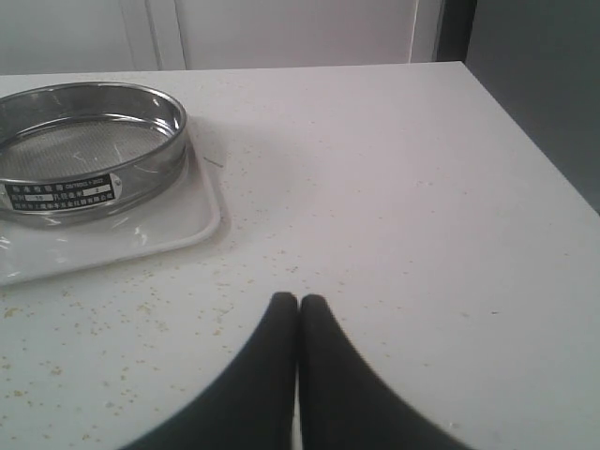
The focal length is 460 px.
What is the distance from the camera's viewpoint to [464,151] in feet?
1.581

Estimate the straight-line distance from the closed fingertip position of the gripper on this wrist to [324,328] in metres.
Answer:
0.024

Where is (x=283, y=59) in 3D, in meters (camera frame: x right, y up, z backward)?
(-0.032, 0.307, -0.982)

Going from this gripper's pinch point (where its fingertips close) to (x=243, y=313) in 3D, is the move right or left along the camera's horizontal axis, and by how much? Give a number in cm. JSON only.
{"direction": "left", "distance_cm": 3.8}

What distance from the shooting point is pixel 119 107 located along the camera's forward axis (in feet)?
1.704

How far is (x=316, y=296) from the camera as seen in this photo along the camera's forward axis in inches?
12.71

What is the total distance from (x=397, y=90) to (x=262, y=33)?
44.1 centimetres

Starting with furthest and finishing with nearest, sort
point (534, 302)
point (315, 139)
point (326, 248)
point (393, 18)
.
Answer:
point (393, 18) > point (315, 139) > point (326, 248) > point (534, 302)

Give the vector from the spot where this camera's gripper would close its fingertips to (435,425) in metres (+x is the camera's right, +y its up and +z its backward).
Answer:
(0.075, -0.088, -0.133)

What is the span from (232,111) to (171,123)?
0.107 m

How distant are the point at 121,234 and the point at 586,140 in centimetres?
54.4

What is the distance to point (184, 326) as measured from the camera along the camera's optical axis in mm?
312

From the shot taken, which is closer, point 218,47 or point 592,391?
point 592,391

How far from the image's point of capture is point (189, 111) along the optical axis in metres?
0.581

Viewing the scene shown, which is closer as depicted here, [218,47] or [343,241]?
[343,241]

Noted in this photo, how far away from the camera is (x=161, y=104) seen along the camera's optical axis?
19.45 inches

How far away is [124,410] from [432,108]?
0.463 meters

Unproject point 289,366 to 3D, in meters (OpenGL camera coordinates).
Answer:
(-0.002, -0.030, -0.085)

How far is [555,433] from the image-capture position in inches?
9.72

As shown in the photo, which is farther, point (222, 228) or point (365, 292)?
point (222, 228)

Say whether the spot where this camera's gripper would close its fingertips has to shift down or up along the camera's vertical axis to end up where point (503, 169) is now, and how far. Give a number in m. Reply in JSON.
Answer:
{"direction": "up", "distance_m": 0.066}

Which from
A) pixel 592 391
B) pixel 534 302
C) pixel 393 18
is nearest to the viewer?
pixel 592 391

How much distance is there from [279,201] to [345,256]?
9.4 centimetres

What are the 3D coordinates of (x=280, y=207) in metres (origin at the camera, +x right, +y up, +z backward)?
(-0.016, -0.003, -0.415)

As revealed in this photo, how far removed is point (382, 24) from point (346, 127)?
50.8 centimetres

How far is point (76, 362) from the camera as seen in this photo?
29.3cm

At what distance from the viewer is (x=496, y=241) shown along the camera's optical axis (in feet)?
1.214
